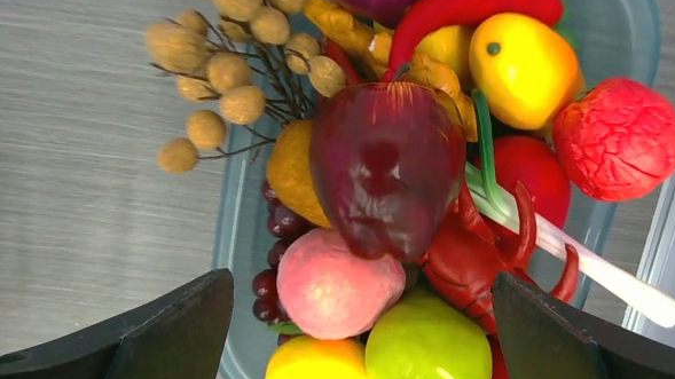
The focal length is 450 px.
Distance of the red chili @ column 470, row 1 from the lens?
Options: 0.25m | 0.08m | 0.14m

0.25m

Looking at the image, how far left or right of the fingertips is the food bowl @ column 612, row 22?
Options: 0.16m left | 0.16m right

0.16m right

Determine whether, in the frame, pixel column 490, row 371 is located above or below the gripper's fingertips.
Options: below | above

below

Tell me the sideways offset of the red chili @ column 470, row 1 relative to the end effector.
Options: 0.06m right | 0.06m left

0.06m right

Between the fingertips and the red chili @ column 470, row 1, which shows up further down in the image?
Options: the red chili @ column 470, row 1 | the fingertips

the fingertips

